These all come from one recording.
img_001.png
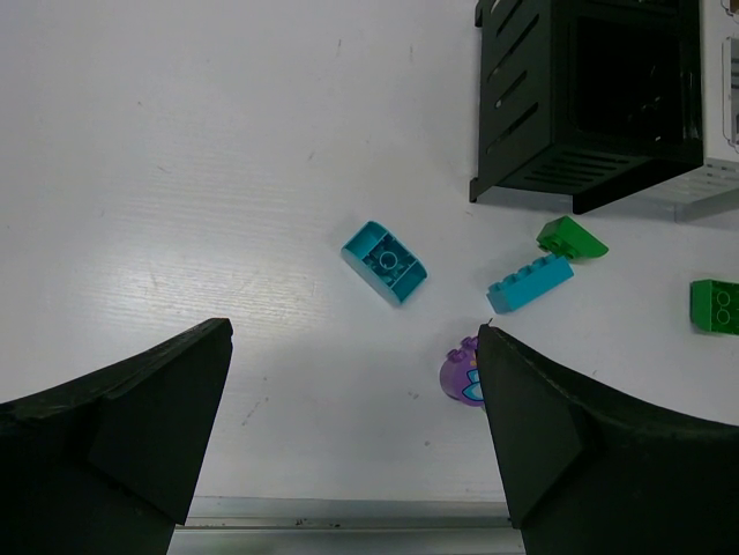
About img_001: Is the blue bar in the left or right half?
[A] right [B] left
A
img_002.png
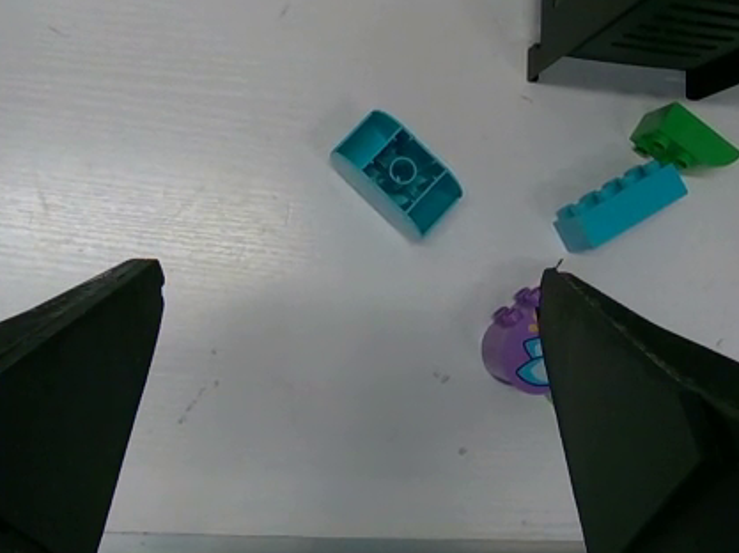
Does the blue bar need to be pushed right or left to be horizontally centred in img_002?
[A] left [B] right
A
